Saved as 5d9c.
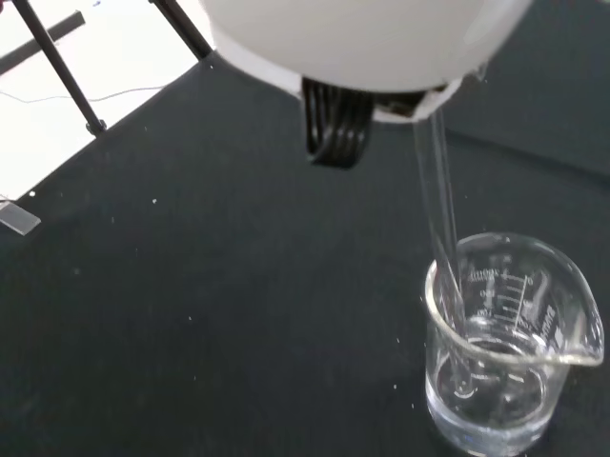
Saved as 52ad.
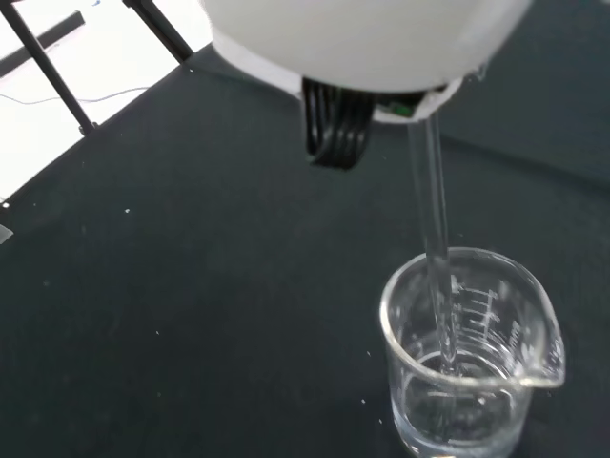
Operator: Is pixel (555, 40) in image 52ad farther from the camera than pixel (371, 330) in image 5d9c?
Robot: yes
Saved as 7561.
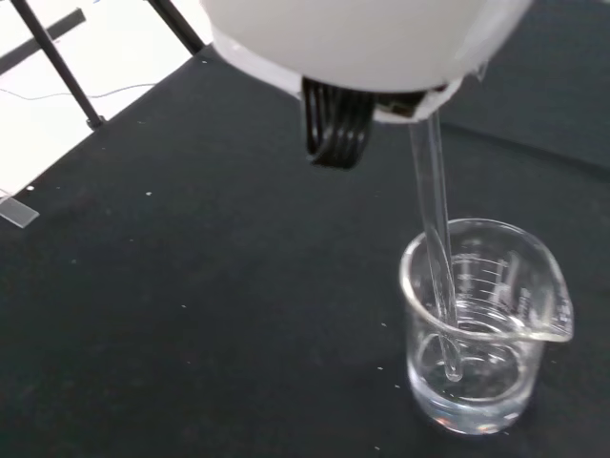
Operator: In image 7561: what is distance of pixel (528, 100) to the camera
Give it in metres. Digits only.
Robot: 0.481
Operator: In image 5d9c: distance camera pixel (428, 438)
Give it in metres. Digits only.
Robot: 0.307
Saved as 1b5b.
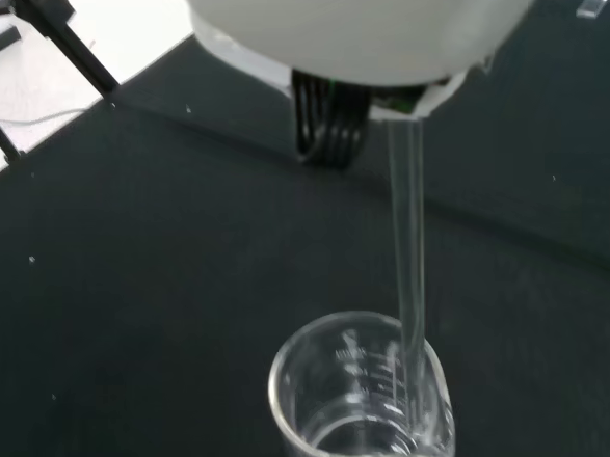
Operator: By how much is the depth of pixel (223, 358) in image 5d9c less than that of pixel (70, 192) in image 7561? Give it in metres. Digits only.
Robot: 0.131
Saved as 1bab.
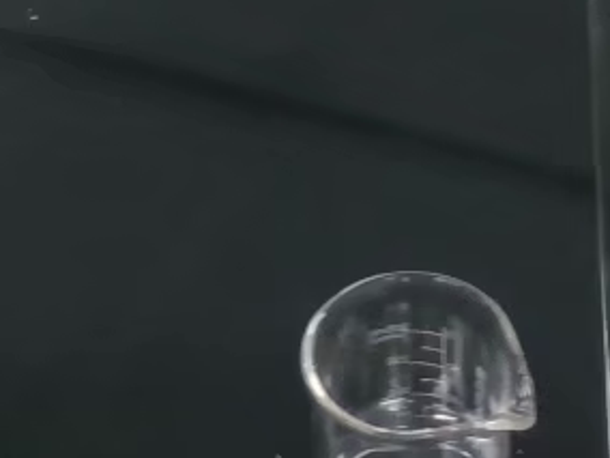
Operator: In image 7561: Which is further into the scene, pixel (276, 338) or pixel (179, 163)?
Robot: pixel (179, 163)
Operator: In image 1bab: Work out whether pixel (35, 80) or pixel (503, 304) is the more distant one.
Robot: pixel (35, 80)
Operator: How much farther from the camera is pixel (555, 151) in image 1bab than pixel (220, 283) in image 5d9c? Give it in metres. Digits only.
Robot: 0.215
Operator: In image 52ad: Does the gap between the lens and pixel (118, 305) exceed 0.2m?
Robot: yes
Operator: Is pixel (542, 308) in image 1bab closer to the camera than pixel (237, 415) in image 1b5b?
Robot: no
